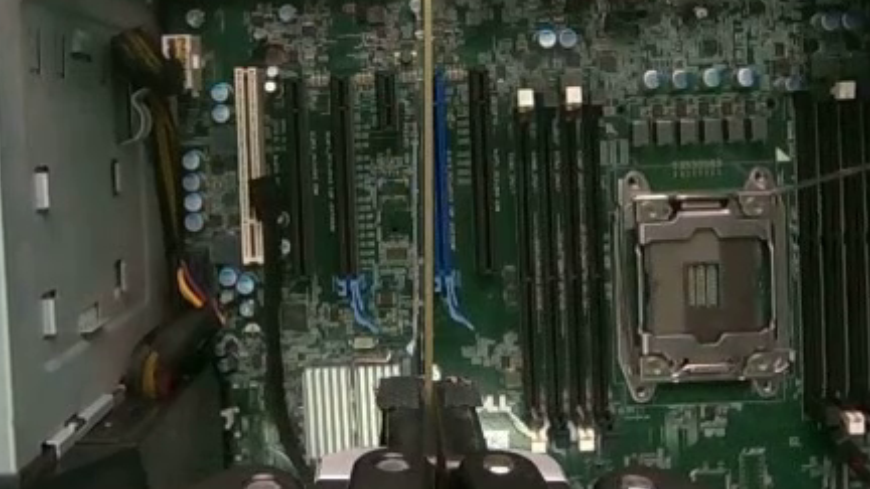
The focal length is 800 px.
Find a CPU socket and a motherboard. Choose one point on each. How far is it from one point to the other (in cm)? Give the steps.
CPU socket: at (701, 260), depth ≈ 35.2 cm
Motherboard: at (657, 206), depth ≈ 35.2 cm
Difference in the image plane ≈ 3.1 cm
Depth difference = 35.2 - 35.2 = 0.0 cm
Straight-line distance = √(difference in the image plane² + depth difference²) = √(3.1² + 0.0²) = 3.1 cm
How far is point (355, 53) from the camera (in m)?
0.36
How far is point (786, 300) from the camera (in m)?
0.35
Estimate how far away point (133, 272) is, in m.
0.32
